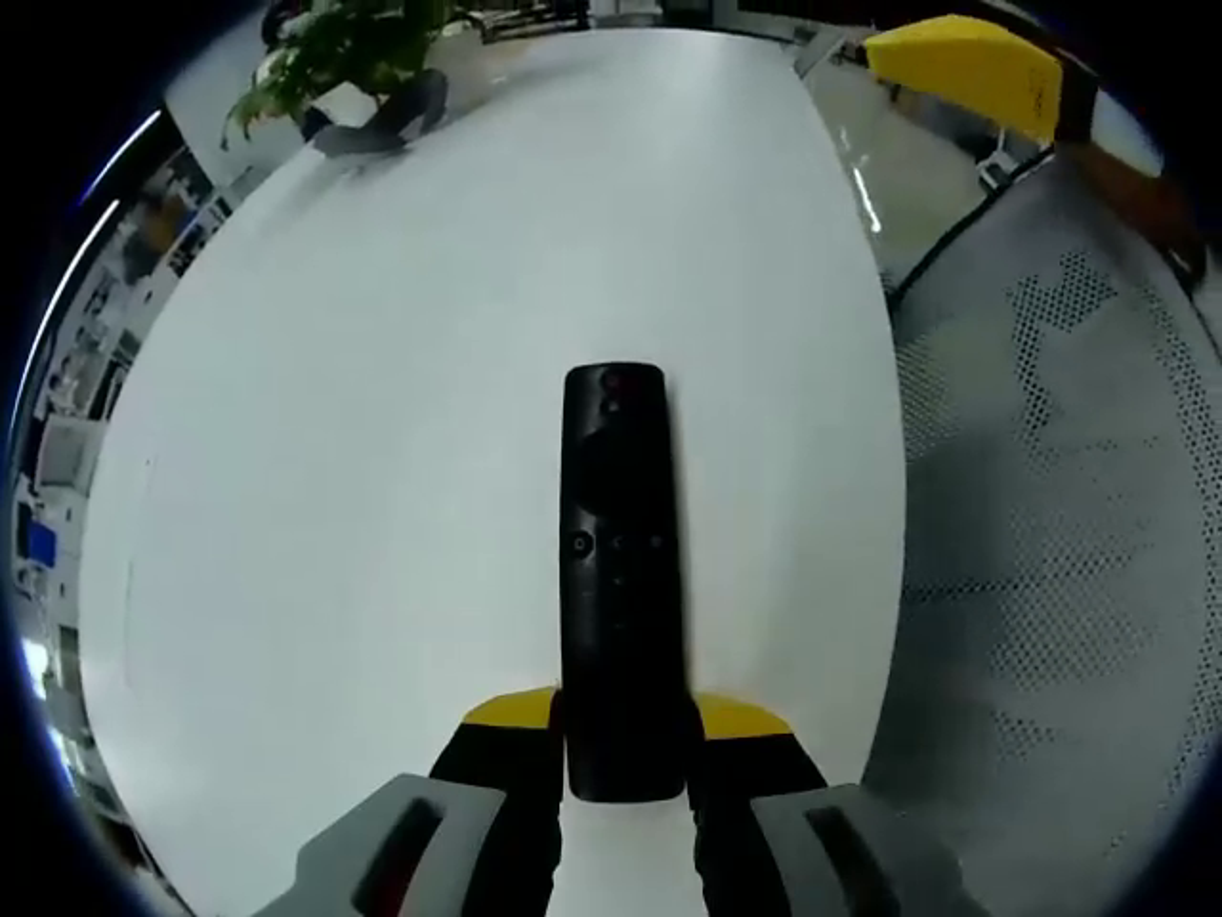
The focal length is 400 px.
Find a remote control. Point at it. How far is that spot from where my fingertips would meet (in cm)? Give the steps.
Where the fingertips would meet: at (624, 645), depth ≈ 12.4 cm
Remote control: at (619, 574), depth ≈ 11.4 cm
Ahead = object depth - fingertip depth = 11.4 - 12.4 = -1.0 cm
Right of the fingertips ≈ -0.1 cm
Down from the fingertips ≈ -2.6 cm
Total distance = sqrt(ahead^2 + right^2 + down^2) = sqrt((-1.0)^2 + (-0.1)^2 + (-2.6)^2) = 2.8 cm
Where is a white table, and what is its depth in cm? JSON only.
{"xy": [346, 478], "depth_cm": 15.6}
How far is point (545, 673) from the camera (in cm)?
13.1
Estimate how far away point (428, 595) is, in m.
0.14
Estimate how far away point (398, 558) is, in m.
0.14
